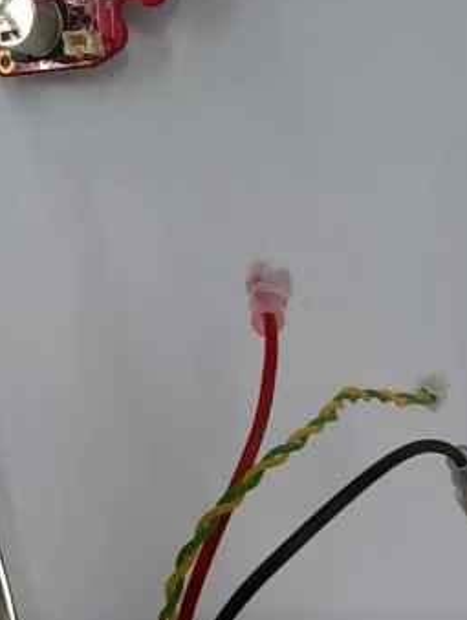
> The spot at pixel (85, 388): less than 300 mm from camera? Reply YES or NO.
YES
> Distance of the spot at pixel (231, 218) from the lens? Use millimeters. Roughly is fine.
209 mm.
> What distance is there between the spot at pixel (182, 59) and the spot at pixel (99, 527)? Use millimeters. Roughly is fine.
Straight line: 146 mm.
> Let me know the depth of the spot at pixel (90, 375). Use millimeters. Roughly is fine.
Approximately 222 mm.
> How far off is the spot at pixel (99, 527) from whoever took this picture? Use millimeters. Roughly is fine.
The depth is 231 mm.
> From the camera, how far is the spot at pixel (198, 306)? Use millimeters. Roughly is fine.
That's 215 mm.
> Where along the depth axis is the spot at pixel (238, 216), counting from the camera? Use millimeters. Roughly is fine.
It's about 209 mm away.
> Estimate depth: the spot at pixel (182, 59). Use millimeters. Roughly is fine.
About 202 mm.
